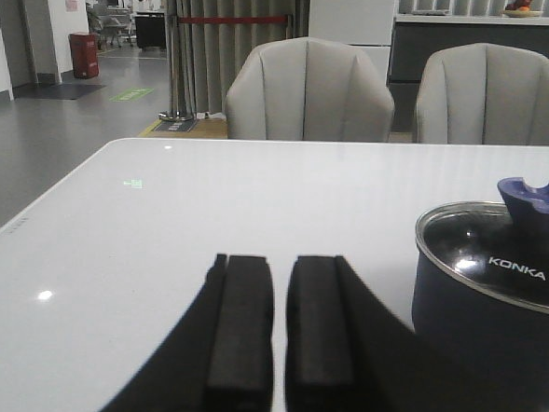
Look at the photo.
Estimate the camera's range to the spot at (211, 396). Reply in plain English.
Estimated at 0.072 metres.
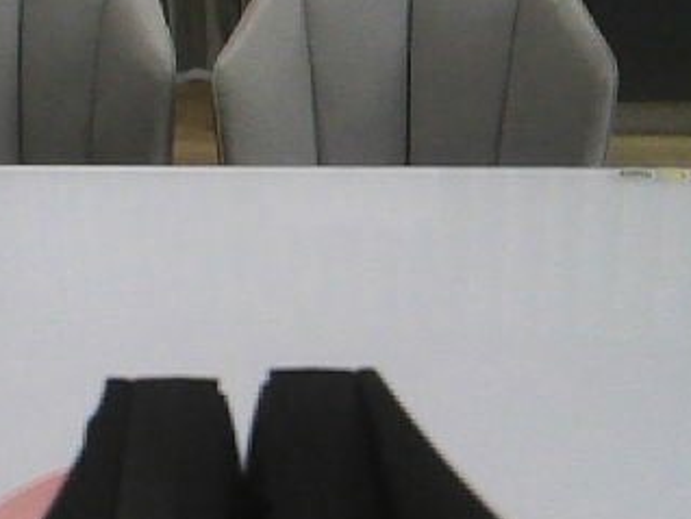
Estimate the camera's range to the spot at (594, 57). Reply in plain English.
Estimated at 1.246 metres.
